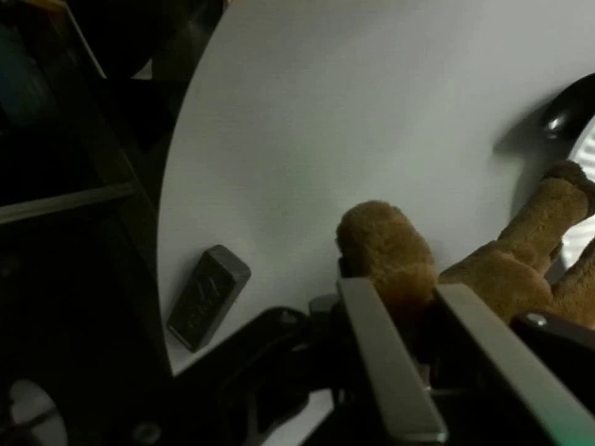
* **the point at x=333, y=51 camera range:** 39.3 cm.
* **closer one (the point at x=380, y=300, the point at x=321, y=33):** The point at x=380, y=300.
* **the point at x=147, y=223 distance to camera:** 204.9 cm.
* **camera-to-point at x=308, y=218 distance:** 44.2 cm.
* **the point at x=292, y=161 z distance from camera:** 43.7 cm.
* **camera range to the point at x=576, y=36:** 30.6 cm.
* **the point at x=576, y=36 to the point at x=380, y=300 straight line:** 28.5 cm.
